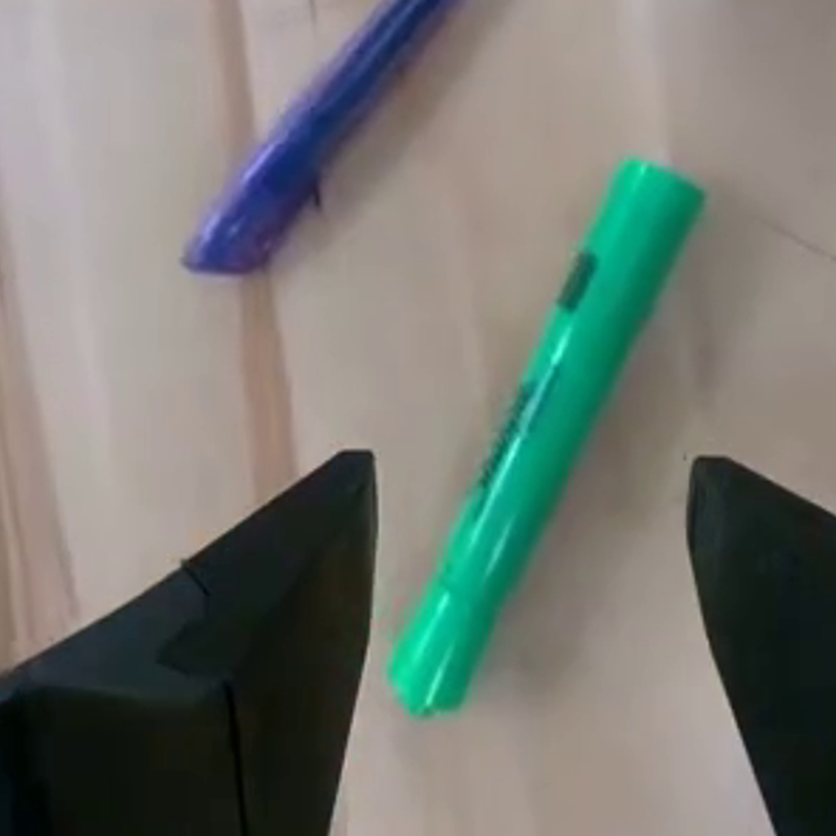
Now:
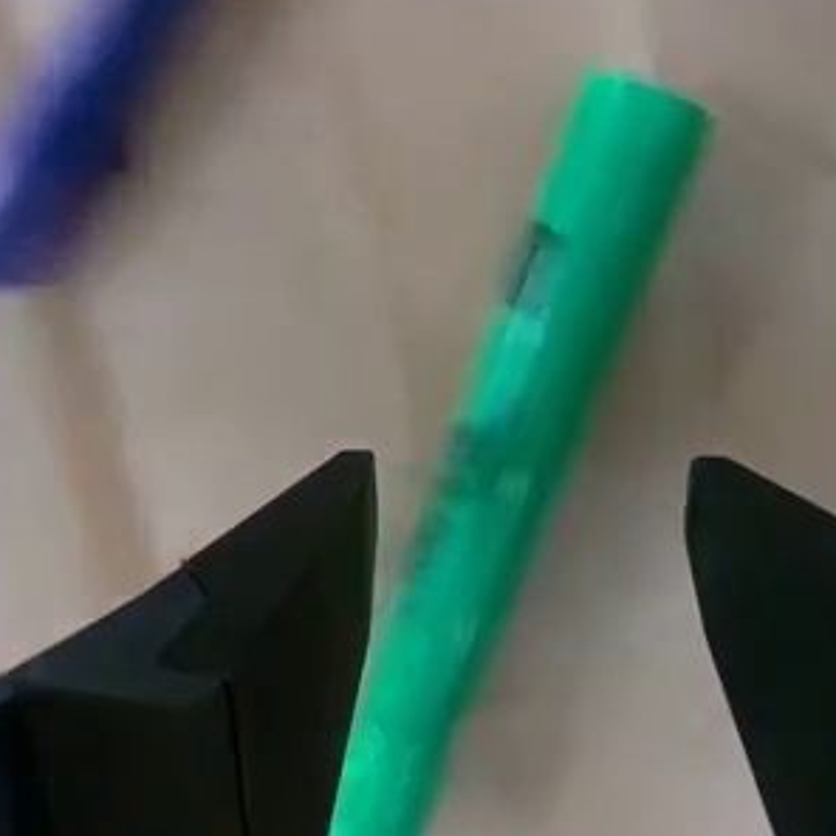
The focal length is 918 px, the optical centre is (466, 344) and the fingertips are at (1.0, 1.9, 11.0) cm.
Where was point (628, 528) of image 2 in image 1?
[635, 468]
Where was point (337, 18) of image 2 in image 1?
[462, 117]
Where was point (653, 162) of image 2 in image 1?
[663, 219]
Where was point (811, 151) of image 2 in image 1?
[774, 222]
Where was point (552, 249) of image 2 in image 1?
[594, 271]
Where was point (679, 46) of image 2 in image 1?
[689, 147]
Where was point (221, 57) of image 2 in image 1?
[383, 138]
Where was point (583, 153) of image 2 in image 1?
[616, 210]
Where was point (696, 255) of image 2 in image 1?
[691, 286]
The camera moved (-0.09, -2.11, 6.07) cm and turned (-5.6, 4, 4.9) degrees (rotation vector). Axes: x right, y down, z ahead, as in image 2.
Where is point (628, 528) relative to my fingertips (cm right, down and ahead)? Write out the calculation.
Same point in image 1: (635, 468)
Lens distortion: small
Corrected for the turn = (635, 468) rotated by (5.6, -4, -4.9) degrees = (574, 365)
Disparity in y = 365 − 528 = -163 px
Pixels from centre = 365 − 344 = 21 px
Depth = (focal length × move down − pixels from centre × move ahead) ÷ disparity = (918 × (-2.11) − 21 × 6.07) ÷ (-163) = (-1936.98 − 127.47) ÷ (-163) = -2064.45 ÷ (-163) = 12.7 cm
Right of the camera = (x − centre x) × depth ÷ focal length = (628 − 466) × 12.7 ÷ 918 = 2.2 cm
Down from the camera = (y − centre y) × depth ÷ focal length = (528 − 344) × 12.7 ÷ 918 = 2.5 cm
From the fingertips = (right, down, depth) − fingertips = (2.2, 2.5, 12.7) − (1.0, 1.9, 11.0) = (1.2, 0.6, 1.7) cm
Between the fingers? maybe
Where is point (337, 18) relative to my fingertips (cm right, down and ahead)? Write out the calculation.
Same point in image 1: (462, 117)
Lens distortion: small
Corrected for the turn = (462, 117) rotated by (5.6, -4, -4.9) degrees = (373, 22)
Disparity in x = 373 − 337 = 36 px
Pixels from centre = 373 − 466 = -93 px
Depth = (focal length × move right − pixels from centre × move ahead) ÷ disparity = (918 × (-0.09) − (-93) × 6.07) ÷ 36 = (-82.62 − (-564.51)) ÷ 36 = 481.89 ÷ 36 = 13.4 cm
Right of the camera = (x − centre x) × depth ÷ focal length = (337 − 466) × 13.4 ÷ 918 = -1.9 cm
Down from the camera = (y − centre y) × depth ÷ focal length = (18 − 344) × 13.4 ÷ 918 = -4.8 cm
From the fingertips = (right, down, depth) − fingertips = (-1.9, -4.8, 13.4) − (1.0, 1.9, 11.0) = (-2.9, -6.7, 2.4) cm
Between the fingers? no
